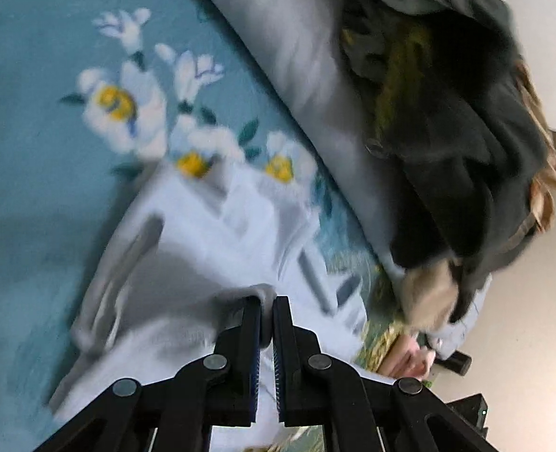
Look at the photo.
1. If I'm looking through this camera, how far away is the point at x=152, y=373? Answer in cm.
The depth is 16.5 cm.
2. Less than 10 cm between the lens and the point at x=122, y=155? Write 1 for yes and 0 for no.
0
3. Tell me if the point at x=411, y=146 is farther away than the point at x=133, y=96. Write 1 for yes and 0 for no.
1
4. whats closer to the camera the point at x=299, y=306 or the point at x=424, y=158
Pretty sure it's the point at x=424, y=158.
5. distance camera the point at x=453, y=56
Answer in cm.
Roughly 13.2 cm from the viewpoint.
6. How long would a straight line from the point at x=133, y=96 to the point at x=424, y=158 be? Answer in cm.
It comes to 19.7 cm.
